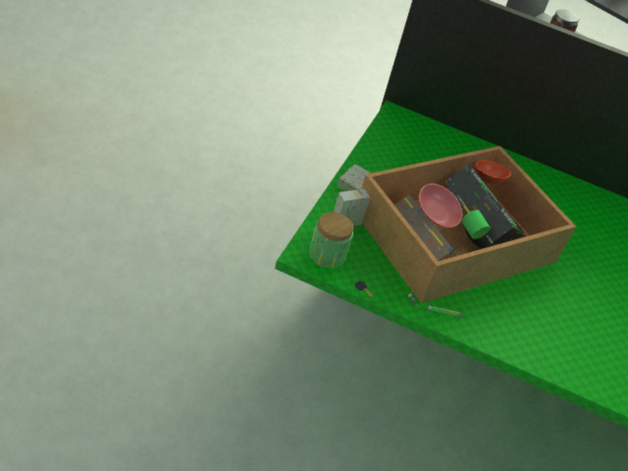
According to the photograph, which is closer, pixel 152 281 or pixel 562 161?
pixel 562 161

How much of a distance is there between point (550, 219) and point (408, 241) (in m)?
0.391

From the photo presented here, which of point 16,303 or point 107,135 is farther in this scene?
point 107,135

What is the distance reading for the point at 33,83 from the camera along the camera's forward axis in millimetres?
3412

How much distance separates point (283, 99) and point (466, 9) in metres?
1.548

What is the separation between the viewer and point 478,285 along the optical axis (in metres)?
1.981

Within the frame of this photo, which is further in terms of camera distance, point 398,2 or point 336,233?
point 398,2

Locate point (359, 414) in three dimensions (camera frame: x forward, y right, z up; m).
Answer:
(2.592, 0.135, -0.531)

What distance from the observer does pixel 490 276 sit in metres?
1.978

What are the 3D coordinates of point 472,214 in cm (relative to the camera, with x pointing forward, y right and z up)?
(199.3, 36.2, 4.8)

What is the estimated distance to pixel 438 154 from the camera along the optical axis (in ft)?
7.579

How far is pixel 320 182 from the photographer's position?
331.7 centimetres

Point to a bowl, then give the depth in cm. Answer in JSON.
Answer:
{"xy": [492, 172], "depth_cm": 215.1}

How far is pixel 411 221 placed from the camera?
1.986 metres

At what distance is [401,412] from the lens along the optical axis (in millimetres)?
2626

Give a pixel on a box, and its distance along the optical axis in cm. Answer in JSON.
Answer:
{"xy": [485, 203], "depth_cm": 203.9}

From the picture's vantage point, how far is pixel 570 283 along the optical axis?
2050mm

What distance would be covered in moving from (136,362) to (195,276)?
1.302ft

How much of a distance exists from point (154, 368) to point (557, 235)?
1241 mm
